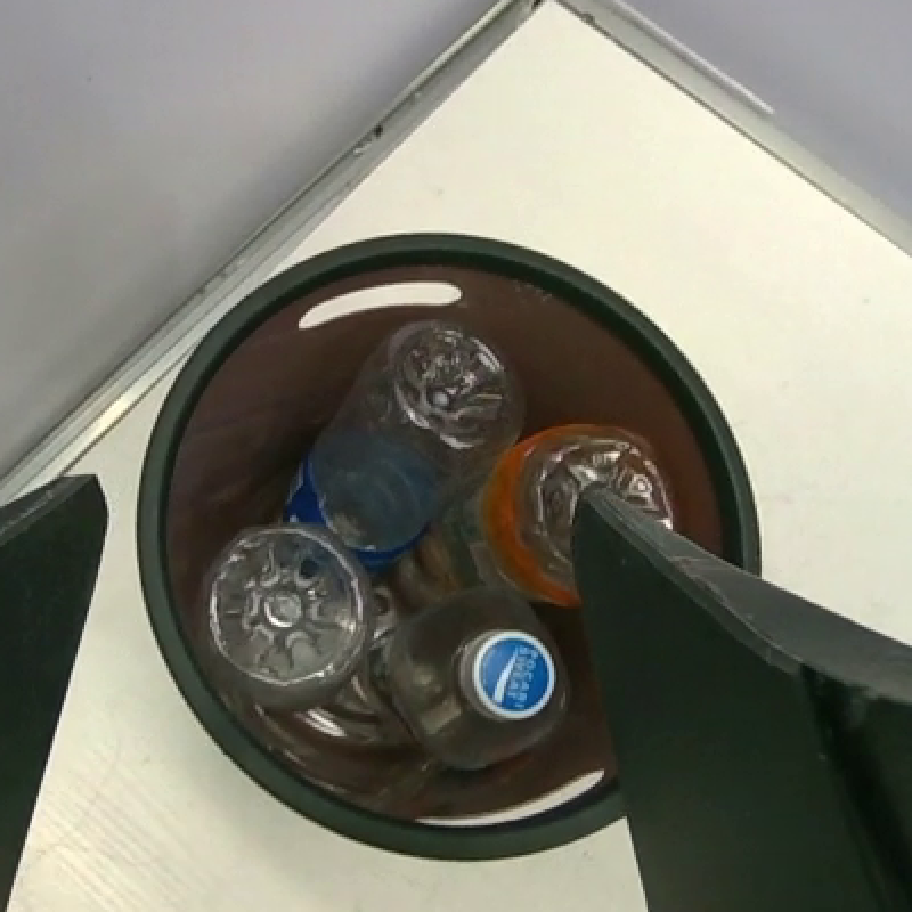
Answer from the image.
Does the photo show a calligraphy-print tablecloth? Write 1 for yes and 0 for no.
0
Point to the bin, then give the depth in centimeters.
(160,530), 27.2 cm
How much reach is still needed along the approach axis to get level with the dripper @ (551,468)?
no dripper visible
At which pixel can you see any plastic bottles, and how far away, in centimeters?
(404,441), 32.9 cm
